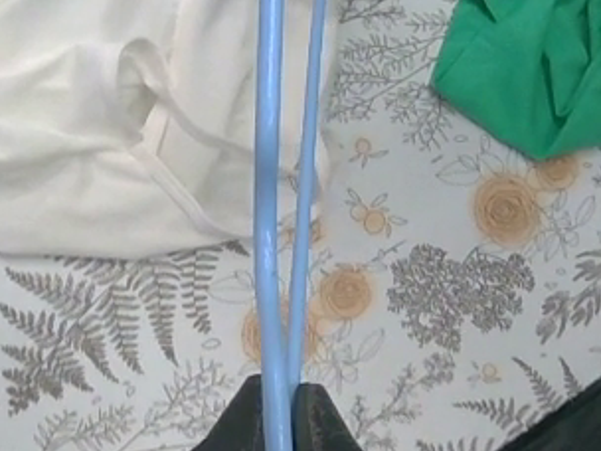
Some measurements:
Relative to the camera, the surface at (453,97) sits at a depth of 439 mm.
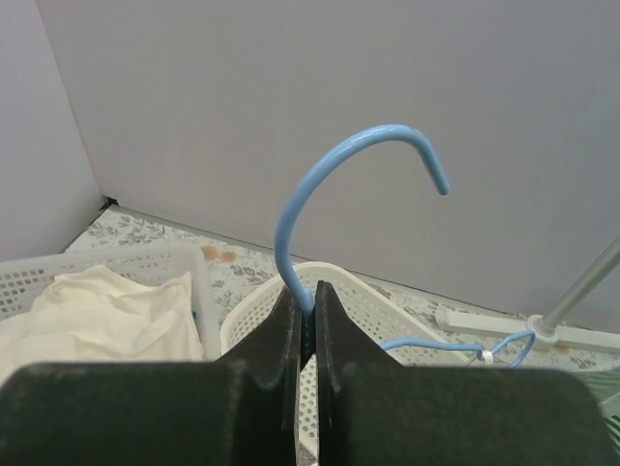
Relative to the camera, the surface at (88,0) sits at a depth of 587 mm.
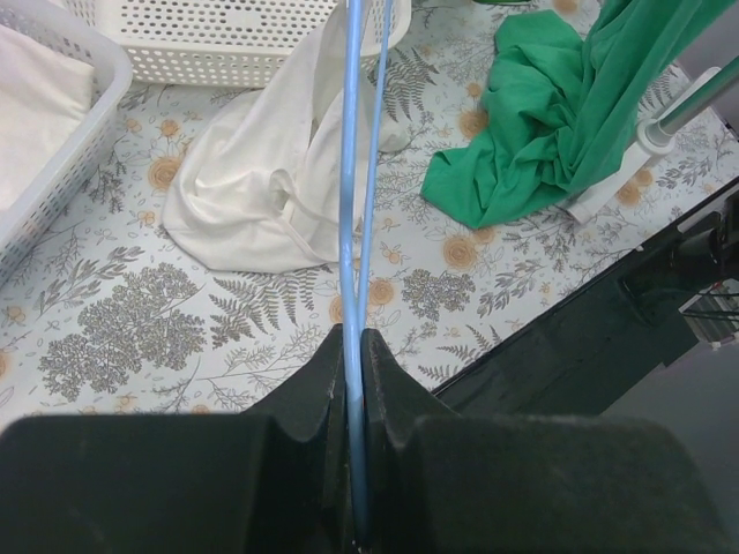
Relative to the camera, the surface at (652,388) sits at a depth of 520 mm.
